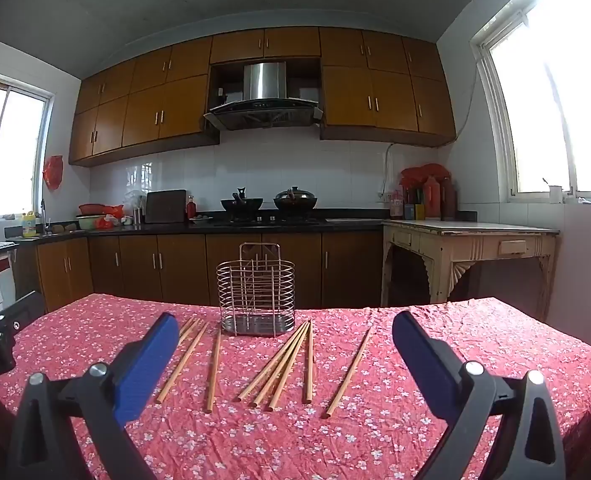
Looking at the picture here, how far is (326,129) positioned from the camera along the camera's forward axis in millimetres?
1817

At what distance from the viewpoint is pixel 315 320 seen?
21.31 inches

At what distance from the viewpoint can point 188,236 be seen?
161.9cm

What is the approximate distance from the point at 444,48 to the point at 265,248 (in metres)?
2.31

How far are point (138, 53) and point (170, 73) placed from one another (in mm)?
585

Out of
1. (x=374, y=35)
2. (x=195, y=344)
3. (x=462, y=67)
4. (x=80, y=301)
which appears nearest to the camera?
(x=195, y=344)

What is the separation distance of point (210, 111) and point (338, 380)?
1881 millimetres

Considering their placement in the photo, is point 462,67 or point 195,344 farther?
point 462,67

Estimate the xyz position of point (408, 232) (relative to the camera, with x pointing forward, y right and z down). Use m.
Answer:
(1.122, 0.524, -0.037)

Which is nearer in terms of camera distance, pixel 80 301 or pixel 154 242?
pixel 80 301

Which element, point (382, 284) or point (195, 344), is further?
point (382, 284)

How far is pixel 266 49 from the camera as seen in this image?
1657 mm

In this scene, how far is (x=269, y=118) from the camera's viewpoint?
1.85m

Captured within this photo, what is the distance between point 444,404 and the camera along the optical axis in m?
0.06

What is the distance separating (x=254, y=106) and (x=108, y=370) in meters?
1.90

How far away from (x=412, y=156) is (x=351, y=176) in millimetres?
629

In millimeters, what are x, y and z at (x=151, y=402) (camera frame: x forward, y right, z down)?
(243, -181, 206)

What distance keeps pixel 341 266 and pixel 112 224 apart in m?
2.06

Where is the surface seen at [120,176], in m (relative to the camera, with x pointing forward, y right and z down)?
(2.163, -1.802, -0.663)

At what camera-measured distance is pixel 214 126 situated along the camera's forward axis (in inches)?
76.18

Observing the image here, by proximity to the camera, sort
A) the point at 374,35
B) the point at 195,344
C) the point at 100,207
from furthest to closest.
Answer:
the point at 100,207 > the point at 374,35 > the point at 195,344

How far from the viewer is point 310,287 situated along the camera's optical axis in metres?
1.65

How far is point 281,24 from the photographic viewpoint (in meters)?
1.63
